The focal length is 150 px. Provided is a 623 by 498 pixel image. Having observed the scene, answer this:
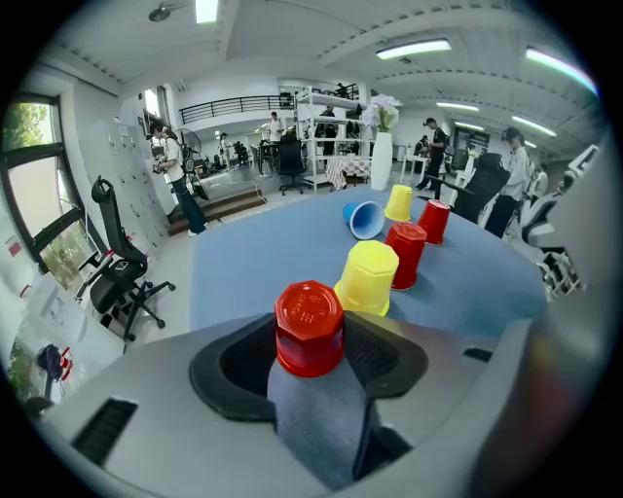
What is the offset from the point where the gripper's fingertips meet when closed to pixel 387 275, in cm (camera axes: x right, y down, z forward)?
(6.8, -2.2, 2.1)

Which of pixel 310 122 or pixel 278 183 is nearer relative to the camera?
pixel 310 122

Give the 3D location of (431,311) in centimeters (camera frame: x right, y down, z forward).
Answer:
(16.5, 9.2, 15.4)

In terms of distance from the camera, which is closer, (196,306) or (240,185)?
(196,306)

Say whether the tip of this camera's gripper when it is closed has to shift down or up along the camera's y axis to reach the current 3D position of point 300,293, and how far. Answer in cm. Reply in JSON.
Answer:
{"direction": "up", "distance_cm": 1.8}

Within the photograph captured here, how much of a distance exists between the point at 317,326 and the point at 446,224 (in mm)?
342

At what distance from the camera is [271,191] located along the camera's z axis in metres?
3.15

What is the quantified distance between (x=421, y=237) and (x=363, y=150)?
4.66m

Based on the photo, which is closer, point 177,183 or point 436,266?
point 436,266

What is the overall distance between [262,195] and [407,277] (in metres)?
2.95

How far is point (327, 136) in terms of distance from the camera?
3.29m

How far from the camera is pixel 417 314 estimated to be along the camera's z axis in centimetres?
15.6

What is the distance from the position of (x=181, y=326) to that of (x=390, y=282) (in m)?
1.38

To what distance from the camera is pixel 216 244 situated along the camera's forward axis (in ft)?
1.00

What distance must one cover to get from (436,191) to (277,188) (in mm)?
2995

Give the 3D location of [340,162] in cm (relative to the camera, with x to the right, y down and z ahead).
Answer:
(45.8, -120.8, 199.9)

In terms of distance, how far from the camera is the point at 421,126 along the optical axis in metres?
3.49

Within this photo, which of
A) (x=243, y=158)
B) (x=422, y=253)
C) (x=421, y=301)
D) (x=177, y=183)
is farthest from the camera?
(x=243, y=158)

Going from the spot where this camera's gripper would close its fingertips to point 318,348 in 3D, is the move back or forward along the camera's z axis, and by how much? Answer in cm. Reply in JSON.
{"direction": "back", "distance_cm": 2.1}

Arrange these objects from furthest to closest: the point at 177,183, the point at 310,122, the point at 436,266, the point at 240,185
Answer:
the point at 240,185 > the point at 310,122 > the point at 177,183 > the point at 436,266

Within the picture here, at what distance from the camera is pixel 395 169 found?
14.526ft

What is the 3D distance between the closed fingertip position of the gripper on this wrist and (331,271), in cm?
12.2

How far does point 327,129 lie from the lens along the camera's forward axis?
10.433ft

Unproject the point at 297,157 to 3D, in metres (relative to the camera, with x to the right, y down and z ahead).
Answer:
(-0.249, -1.816, 2.800)

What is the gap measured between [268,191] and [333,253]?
3244mm

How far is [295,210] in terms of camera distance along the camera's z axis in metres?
0.42

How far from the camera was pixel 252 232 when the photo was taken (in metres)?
0.34
